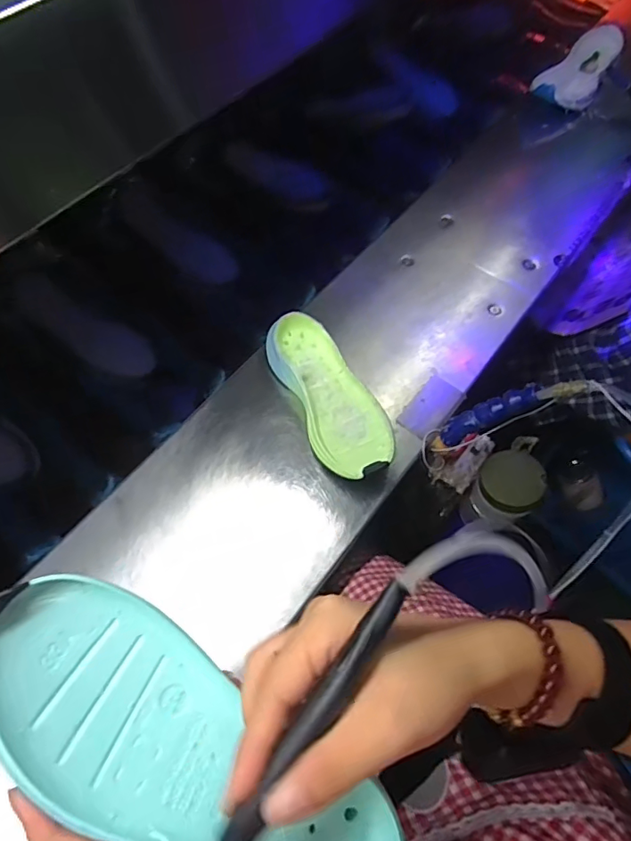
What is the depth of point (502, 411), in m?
0.512
